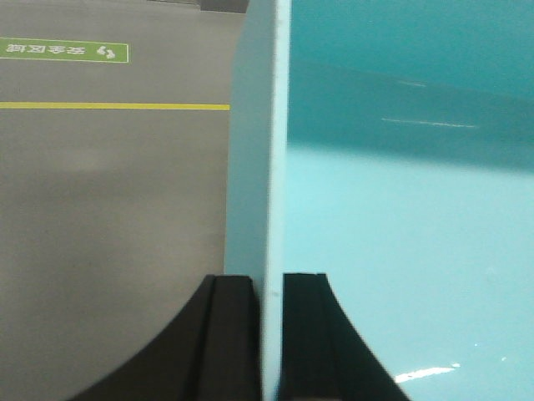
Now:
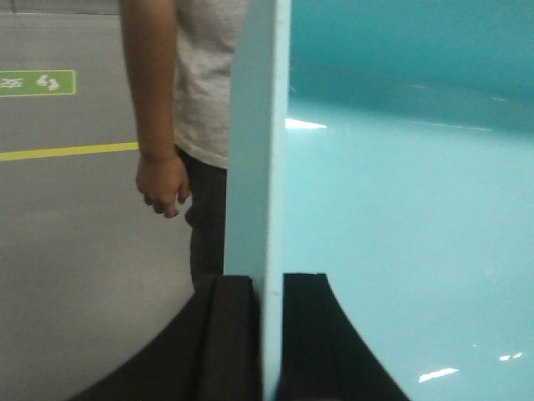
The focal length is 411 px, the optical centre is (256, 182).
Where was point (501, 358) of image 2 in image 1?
[502, 358]
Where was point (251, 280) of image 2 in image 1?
on the gripper
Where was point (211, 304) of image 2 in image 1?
on the gripper
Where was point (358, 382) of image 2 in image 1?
on the gripper
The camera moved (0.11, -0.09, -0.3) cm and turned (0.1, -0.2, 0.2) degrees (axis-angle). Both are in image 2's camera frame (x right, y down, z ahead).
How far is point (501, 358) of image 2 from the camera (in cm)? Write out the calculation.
Match in image 1: (502, 358)
Lens distortion: small
Without the rotation = (502, 358) rotated by (-0.1, 0.2, -0.2) degrees = (505, 358)
Disparity in x = 505 - 501 = 4 px, too small to triangulate
Depth by eye: about 23.2 cm
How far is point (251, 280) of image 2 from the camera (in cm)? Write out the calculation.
Match in image 1: it moves with the camera, so can't triangulate
Depth by eye: about 11.1 cm
